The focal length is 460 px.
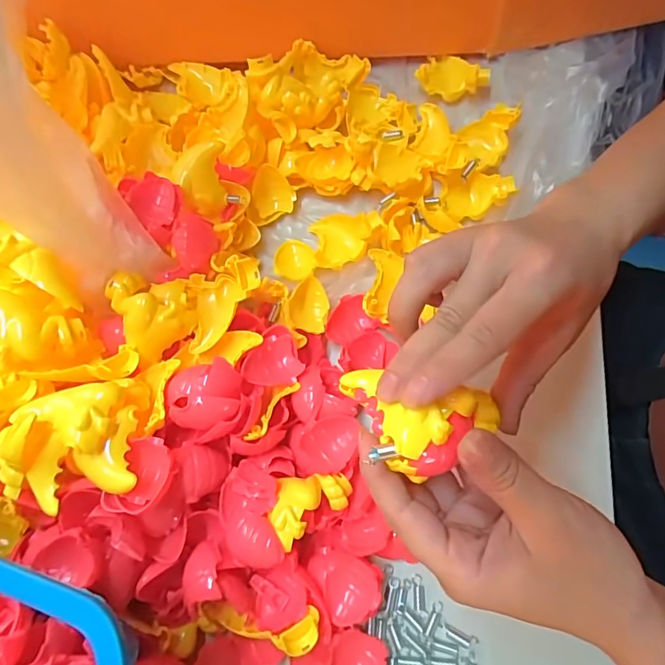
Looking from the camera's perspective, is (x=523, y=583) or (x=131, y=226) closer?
(x=523, y=583)

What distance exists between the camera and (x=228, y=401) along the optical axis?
0.31 m

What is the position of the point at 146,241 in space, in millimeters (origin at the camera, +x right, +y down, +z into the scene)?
(-141, -68, 347)

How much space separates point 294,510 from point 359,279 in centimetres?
19.3

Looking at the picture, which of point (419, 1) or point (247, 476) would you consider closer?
point (247, 476)

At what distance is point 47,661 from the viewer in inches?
8.95

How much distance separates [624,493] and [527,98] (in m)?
0.35

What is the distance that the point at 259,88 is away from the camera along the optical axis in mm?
424

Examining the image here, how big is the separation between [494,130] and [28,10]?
0.44 m

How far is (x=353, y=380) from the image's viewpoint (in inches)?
9.18

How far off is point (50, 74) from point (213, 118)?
0.16 meters

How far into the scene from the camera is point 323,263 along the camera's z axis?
399mm

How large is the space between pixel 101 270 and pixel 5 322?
0.220ft

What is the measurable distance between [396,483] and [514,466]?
53mm

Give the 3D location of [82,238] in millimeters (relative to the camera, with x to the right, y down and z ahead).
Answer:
(-172, -65, 317)

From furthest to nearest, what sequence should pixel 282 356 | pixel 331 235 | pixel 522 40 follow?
pixel 522 40 → pixel 331 235 → pixel 282 356

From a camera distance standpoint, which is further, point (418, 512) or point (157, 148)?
point (157, 148)

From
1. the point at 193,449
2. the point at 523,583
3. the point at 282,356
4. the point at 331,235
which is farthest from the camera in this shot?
the point at 331,235

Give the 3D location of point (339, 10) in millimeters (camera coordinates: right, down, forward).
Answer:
(7, -320, 457)

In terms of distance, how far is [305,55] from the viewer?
1.470ft

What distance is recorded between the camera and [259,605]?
0.32m

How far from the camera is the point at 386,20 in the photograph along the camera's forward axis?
46.2cm

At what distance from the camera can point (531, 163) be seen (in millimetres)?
396
